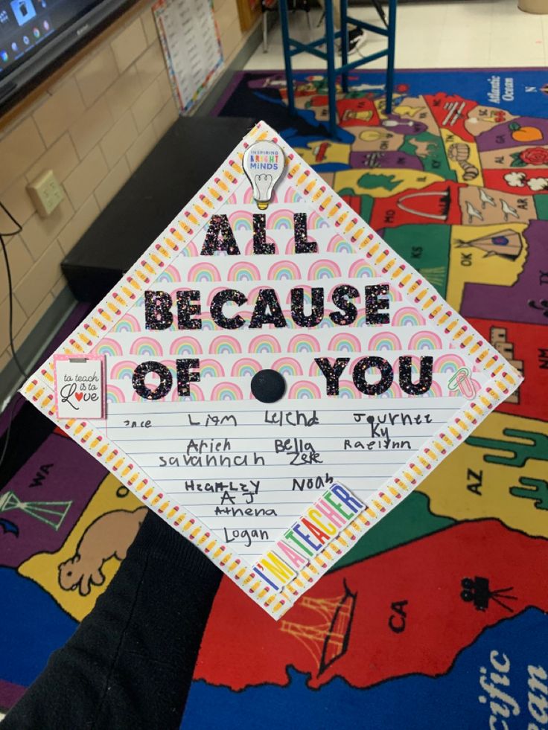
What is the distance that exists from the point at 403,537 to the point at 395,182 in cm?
141

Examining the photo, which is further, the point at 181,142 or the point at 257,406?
the point at 181,142

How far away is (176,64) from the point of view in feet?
7.61

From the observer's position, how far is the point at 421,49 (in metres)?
2.94

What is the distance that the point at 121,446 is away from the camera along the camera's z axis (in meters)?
0.59

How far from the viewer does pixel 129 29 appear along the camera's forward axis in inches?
76.1

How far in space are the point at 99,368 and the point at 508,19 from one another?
3.53 m

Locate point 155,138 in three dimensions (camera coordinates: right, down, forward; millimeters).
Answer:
(-476, -913, 2230)

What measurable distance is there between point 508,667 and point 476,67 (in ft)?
8.84

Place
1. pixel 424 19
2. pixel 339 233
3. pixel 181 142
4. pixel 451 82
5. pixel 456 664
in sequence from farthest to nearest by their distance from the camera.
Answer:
pixel 424 19 > pixel 451 82 > pixel 181 142 > pixel 456 664 > pixel 339 233

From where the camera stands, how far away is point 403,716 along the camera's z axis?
1026 mm

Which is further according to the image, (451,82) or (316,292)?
(451,82)

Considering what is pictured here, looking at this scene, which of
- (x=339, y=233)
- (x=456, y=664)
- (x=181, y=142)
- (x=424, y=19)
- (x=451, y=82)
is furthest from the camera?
(x=424, y=19)

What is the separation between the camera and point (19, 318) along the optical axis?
5.23 ft

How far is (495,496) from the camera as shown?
1287 millimetres

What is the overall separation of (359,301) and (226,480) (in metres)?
0.23

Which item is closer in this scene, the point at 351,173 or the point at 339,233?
the point at 339,233

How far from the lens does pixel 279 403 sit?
0.57 metres

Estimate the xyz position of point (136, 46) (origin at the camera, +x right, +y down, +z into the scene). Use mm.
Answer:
(-497, -1152, 1999)

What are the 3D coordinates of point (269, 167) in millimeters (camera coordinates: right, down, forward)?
(-4, -181, 508)

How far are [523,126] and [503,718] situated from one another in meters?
2.19

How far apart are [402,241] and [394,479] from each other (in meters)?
1.45

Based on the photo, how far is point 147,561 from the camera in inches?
24.4
